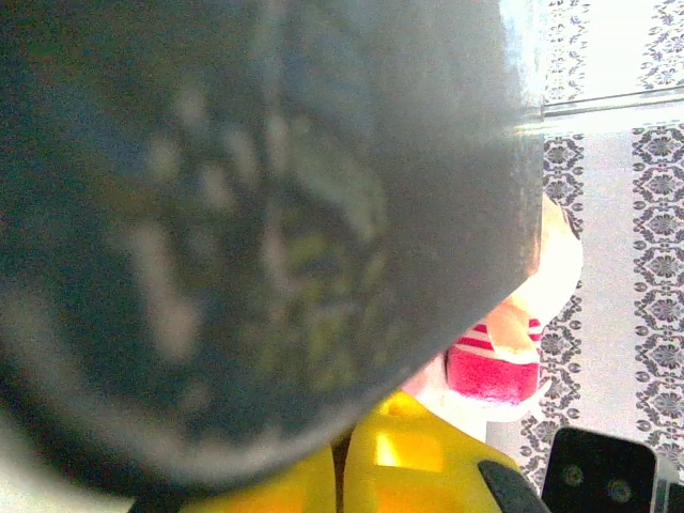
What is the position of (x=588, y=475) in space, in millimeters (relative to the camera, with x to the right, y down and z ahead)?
(109, 92, 179)

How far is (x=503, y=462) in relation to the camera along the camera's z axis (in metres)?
0.06

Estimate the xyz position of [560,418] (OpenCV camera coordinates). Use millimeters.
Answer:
(304, 214, 562)

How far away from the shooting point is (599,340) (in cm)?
56.8

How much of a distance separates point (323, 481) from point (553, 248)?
10.59 inches

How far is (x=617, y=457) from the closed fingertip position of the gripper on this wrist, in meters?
0.15

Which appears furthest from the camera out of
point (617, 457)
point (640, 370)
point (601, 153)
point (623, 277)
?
point (601, 153)

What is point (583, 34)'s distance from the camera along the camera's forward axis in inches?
20.86

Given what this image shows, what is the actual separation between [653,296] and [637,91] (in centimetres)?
30.1

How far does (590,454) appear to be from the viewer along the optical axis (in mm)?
181

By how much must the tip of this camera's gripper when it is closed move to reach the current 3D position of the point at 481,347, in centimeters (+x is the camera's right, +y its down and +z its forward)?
(10.4, 2.9, 20.7)

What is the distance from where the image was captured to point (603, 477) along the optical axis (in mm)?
175

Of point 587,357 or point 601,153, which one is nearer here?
point 587,357

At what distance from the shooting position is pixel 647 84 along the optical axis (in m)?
0.59

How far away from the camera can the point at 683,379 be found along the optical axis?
0.52 metres

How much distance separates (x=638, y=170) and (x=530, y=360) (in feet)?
1.63

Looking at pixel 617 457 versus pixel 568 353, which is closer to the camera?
pixel 617 457

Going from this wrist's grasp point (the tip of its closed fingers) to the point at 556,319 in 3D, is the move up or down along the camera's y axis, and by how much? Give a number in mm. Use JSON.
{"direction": "down", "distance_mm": 50}

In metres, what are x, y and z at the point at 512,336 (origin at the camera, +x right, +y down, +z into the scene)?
(0.121, 0.052, 0.285)

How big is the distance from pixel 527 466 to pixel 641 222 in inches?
14.74

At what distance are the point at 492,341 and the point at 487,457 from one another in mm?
242

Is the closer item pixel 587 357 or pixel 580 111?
pixel 587 357

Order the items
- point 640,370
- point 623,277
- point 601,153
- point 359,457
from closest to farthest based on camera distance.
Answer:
point 359,457
point 640,370
point 623,277
point 601,153

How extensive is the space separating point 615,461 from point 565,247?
0.15 metres

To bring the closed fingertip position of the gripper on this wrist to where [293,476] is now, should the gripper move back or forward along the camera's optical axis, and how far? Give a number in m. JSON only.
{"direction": "back", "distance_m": 0.034}

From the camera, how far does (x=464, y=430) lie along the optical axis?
411 mm

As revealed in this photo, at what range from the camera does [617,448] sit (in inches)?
6.93
